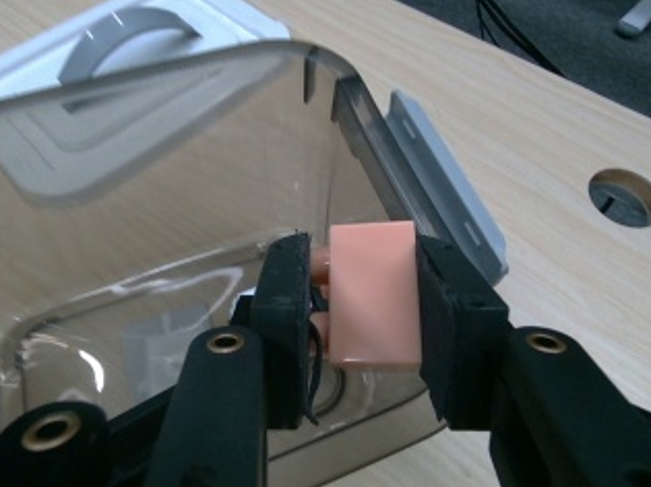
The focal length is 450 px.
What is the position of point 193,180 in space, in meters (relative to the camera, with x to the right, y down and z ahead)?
(-0.070, -0.033, 0.236)

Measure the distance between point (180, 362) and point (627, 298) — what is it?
0.27 meters

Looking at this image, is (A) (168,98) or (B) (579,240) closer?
(A) (168,98)

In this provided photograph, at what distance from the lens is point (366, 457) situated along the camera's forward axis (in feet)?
0.37

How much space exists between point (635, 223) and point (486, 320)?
0.29 meters

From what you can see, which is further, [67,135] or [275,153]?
[275,153]

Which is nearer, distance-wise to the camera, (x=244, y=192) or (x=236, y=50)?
(x=236, y=50)

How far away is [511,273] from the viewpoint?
11.03 inches

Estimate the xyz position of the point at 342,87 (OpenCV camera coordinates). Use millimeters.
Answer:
(7, -63, 180)

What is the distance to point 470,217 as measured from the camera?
0.16 meters

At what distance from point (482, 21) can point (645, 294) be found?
53.57 inches

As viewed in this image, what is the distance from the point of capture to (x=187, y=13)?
391 mm

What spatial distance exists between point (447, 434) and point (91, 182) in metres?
0.22

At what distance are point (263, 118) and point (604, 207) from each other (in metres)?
0.24

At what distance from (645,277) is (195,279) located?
280mm

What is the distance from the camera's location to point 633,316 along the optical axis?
0.27 metres

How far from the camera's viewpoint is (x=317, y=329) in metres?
0.09

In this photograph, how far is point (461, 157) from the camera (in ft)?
1.06

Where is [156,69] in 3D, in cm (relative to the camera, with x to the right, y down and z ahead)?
(-6.9, -7.1, 18.1)

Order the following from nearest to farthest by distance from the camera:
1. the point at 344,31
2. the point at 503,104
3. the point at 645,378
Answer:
the point at 645,378 → the point at 503,104 → the point at 344,31

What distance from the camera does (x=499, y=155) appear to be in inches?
12.84

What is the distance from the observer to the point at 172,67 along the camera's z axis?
182mm

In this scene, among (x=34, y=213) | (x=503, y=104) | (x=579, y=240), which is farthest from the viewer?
(x=503, y=104)
